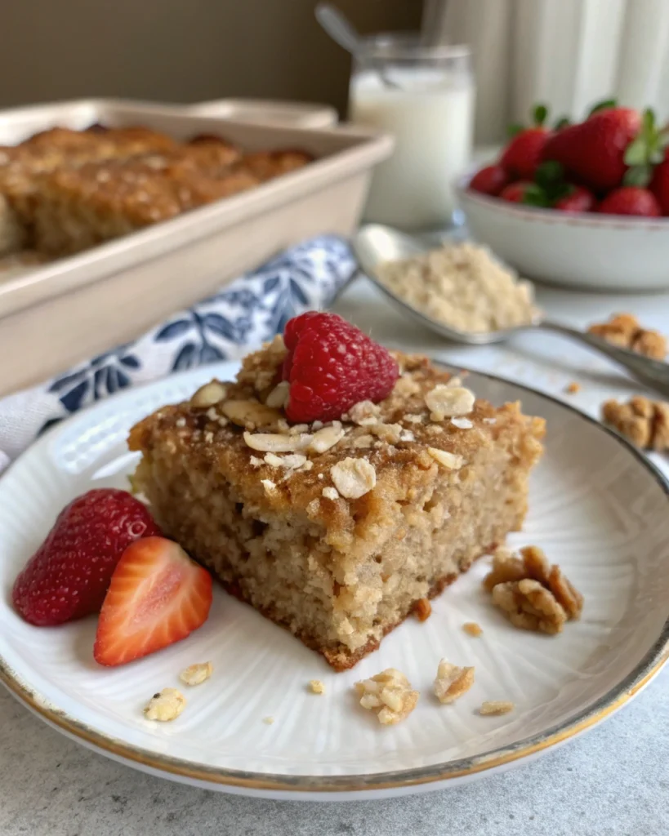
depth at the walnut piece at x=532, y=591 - 11.7 inches
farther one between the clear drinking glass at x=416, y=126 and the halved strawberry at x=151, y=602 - the clear drinking glass
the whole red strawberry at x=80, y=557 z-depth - 11.6 inches
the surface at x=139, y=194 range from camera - 17.9 inches
